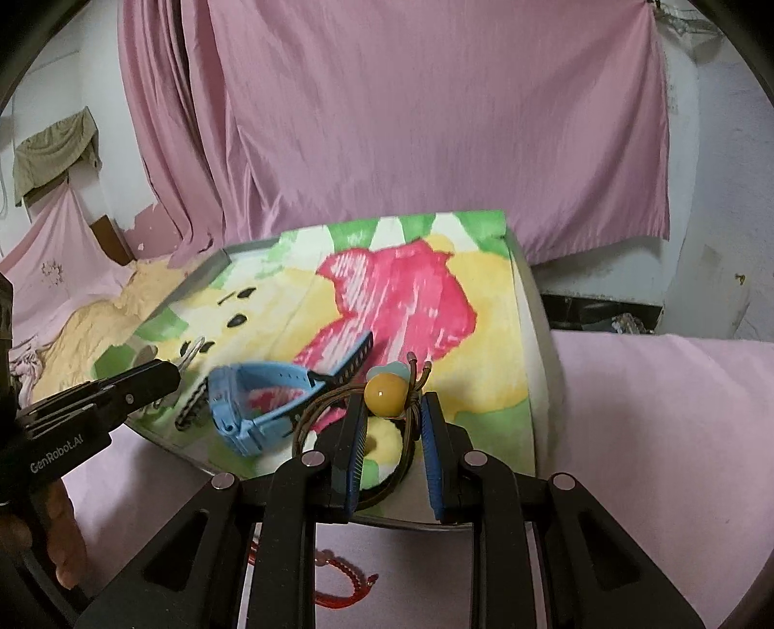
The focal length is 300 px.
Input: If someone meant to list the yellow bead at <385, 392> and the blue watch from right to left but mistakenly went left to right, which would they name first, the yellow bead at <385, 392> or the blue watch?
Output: The blue watch.
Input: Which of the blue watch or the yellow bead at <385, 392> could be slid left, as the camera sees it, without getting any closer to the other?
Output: The blue watch.
